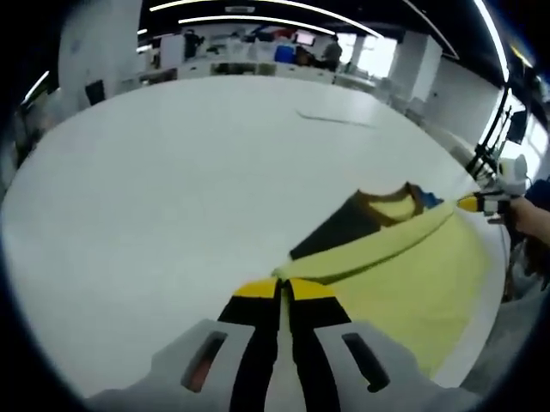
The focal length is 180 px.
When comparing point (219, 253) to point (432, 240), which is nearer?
point (219, 253)

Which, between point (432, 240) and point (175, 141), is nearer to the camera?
point (432, 240)

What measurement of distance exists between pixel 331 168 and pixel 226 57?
2.207 m

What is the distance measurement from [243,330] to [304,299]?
0.037 meters

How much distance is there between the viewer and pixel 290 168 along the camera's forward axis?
0.782ft

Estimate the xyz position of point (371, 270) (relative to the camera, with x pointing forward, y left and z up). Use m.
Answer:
(0.144, -0.081, -0.063)

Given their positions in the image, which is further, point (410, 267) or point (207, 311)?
point (410, 267)

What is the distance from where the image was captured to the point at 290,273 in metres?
0.127

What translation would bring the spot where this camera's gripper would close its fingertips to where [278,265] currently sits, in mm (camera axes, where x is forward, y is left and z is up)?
(21, 0, -3)

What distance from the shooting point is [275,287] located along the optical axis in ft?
0.322

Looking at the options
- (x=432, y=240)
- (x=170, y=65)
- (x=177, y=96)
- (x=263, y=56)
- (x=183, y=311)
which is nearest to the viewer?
(x=183, y=311)

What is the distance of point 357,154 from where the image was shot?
0.304 meters

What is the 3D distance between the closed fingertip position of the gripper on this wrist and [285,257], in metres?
0.027

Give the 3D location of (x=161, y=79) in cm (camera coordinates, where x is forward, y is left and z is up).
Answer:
(203.8, 202.0, 205.5)

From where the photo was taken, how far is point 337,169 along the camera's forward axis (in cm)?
25.6

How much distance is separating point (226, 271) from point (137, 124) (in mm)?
407

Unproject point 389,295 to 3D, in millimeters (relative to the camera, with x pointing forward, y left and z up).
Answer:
(127, -96, -84)

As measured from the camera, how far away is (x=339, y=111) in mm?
482

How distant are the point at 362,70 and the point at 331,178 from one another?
15.756ft

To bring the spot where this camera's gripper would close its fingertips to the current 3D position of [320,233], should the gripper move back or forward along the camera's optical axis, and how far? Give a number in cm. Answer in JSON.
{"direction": "forward", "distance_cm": 4.1}

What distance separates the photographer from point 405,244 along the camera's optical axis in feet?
0.547

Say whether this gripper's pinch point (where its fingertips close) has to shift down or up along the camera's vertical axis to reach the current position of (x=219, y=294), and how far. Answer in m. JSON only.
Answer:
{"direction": "down", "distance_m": 0.020}

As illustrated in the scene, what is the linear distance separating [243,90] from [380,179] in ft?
1.631

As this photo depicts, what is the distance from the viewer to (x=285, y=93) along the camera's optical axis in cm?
53.9

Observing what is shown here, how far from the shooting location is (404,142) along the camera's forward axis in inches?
16.83

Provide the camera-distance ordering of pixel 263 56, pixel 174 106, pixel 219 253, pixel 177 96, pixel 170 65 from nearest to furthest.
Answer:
pixel 219 253 < pixel 174 106 < pixel 177 96 < pixel 170 65 < pixel 263 56

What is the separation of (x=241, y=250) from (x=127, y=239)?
0.397ft
